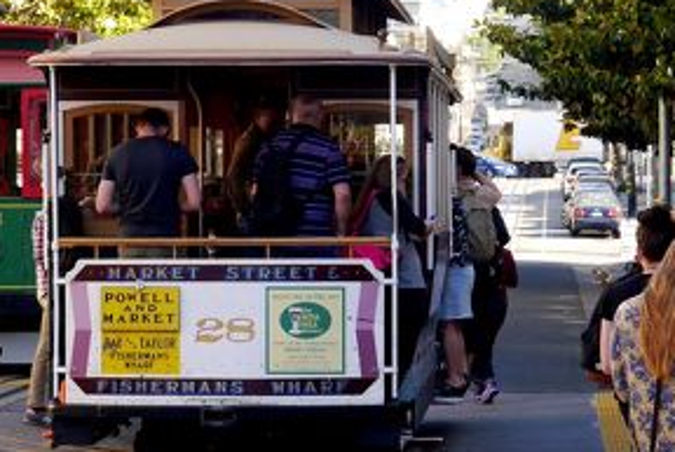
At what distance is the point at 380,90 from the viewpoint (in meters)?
15.2

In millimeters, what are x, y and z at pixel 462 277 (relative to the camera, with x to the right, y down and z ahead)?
(951, 391, 18641)

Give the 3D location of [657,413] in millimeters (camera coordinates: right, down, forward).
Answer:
(1181, 692, 9060)

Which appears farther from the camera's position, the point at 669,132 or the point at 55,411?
the point at 669,132

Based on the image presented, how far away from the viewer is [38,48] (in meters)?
23.6

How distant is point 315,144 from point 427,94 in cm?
123

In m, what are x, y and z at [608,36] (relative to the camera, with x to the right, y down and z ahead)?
(3.63, -2.55, 33.06)

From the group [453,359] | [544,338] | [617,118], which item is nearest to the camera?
[453,359]

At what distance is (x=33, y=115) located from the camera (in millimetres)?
22320

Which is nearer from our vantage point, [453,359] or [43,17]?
[453,359]

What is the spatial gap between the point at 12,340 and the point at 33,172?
1.58m

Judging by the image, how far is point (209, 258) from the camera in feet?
46.9

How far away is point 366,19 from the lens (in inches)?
719

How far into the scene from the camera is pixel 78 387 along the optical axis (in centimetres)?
1389

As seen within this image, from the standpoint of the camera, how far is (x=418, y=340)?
15.1m

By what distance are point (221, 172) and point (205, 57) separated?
2220 millimetres

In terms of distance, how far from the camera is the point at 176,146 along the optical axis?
14.6 meters

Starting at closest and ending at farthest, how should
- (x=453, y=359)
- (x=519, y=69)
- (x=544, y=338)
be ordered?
(x=453, y=359)
(x=544, y=338)
(x=519, y=69)

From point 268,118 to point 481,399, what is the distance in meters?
5.36

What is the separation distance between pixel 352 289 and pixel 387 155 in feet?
4.70

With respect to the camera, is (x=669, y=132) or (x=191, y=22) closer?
(x=191, y=22)

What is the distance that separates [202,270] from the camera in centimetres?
1385

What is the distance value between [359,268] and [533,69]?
3205cm
